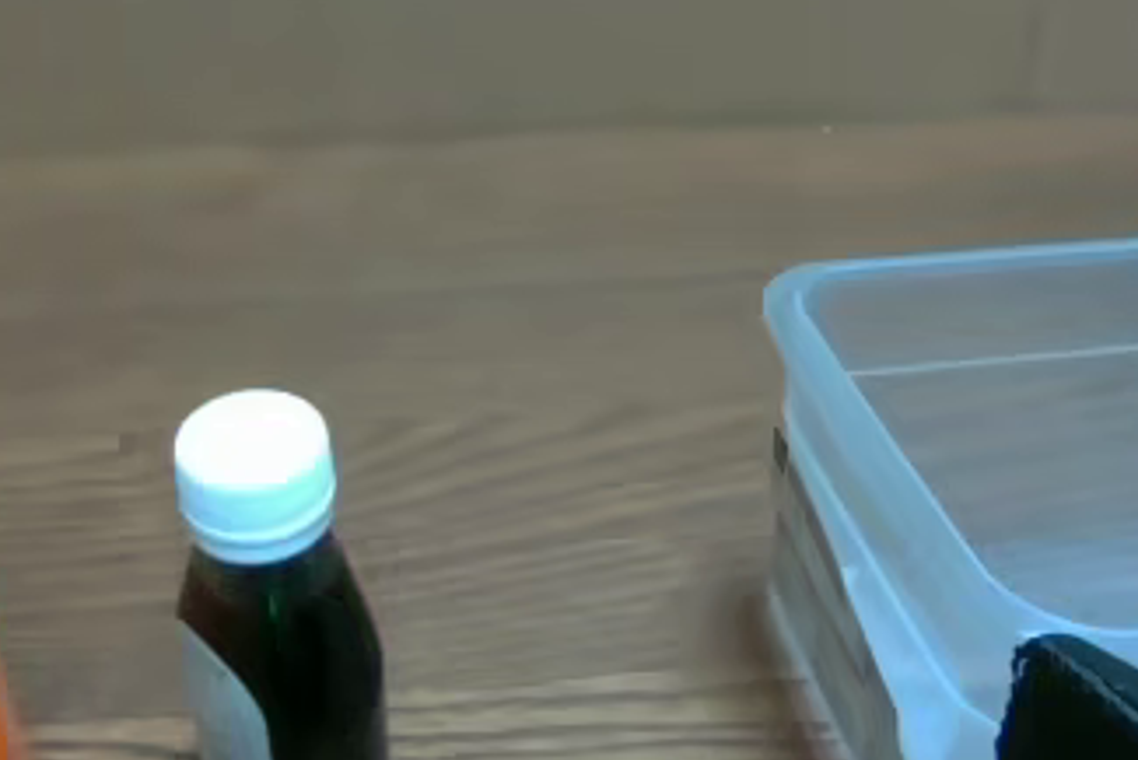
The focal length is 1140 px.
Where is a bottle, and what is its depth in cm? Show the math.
Position in the image: (281, 635)
Edge pixels: (183, 648), (371, 630)
Size in pixels = sqrt((371 - 183)^2 + (648 - 630)^2) = 189 px
True size ≈ 4.0 cm
Distance = focal length * true size / size in pixels = 1140 * 4.0 / 189 = 24.1 cm
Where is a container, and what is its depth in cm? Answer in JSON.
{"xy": [1097, 418], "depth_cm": 32.7}
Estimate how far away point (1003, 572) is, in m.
0.331
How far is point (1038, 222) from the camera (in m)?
0.524
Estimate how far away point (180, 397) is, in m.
0.415
